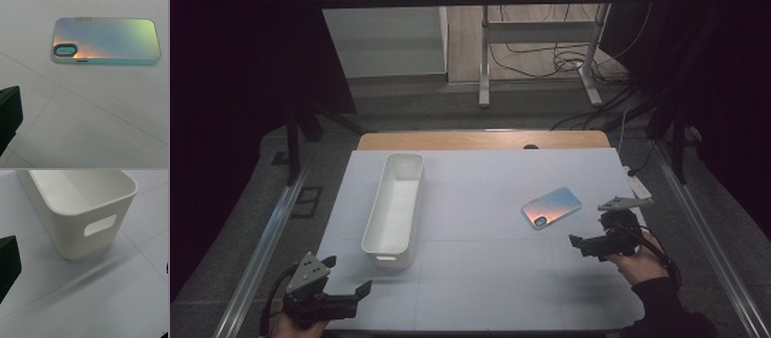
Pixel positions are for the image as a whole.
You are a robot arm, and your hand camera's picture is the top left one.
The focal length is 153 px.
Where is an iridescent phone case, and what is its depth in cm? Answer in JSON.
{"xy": [106, 40], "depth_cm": 21.7}
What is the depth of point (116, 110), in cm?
18.1
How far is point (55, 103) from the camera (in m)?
0.189
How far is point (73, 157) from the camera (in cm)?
16.3
